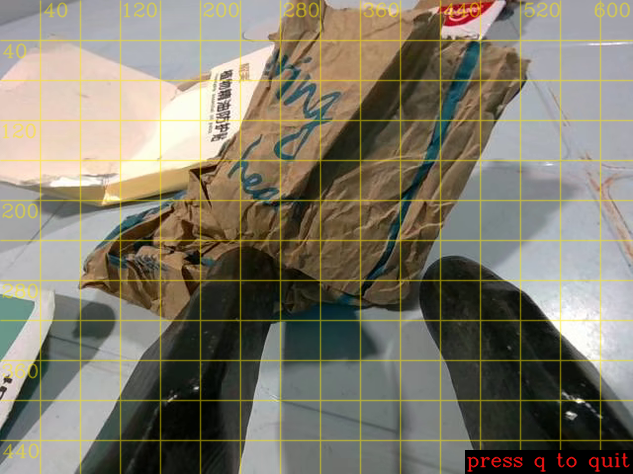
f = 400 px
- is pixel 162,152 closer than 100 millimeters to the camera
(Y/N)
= N
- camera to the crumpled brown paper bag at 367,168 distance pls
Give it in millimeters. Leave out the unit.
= 101
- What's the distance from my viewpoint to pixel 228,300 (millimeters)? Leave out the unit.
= 79
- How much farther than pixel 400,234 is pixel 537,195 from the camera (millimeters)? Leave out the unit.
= 25
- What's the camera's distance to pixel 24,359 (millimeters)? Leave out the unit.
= 115
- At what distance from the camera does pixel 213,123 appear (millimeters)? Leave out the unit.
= 189
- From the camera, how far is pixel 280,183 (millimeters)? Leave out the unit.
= 100
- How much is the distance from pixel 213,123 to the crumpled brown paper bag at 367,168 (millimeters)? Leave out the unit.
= 114
